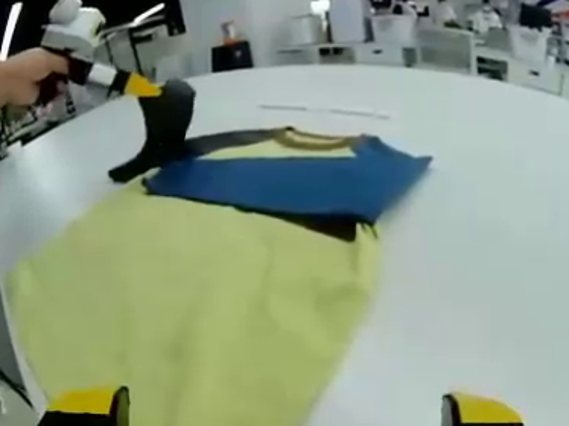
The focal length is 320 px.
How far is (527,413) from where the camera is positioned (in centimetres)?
10.0

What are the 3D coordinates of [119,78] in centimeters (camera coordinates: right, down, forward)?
(-19.1, -16.3, 32.2)

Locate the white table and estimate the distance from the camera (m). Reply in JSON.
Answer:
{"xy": [533, 250], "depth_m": 0.192}

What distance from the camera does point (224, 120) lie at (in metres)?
0.593

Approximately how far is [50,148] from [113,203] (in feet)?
2.597

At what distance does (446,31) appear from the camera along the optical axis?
66.54 inches

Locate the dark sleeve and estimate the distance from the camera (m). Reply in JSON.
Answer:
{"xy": [165, 128], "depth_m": 0.388}

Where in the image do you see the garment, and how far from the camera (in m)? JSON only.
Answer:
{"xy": [213, 311], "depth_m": 0.192}

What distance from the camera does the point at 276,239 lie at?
0.248m

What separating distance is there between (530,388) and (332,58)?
2695 mm

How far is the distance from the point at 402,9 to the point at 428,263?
4619 mm

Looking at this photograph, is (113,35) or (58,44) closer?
(58,44)

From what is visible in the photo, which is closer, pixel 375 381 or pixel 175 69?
pixel 375 381

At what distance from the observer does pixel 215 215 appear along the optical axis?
0.296 m

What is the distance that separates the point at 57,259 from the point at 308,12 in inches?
132.88

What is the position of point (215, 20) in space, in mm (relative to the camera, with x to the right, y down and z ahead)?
(-650, -1900, 2707)

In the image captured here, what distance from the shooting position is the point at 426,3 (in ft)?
15.614

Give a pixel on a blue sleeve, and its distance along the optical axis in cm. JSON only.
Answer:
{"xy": [297, 181], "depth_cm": 31.4}

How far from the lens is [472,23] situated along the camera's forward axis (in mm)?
4111

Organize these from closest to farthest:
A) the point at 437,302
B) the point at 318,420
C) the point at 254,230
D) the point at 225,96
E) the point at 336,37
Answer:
the point at 318,420, the point at 437,302, the point at 254,230, the point at 225,96, the point at 336,37

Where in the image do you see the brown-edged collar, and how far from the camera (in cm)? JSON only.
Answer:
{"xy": [297, 140], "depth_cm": 41.6}

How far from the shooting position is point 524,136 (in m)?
0.386
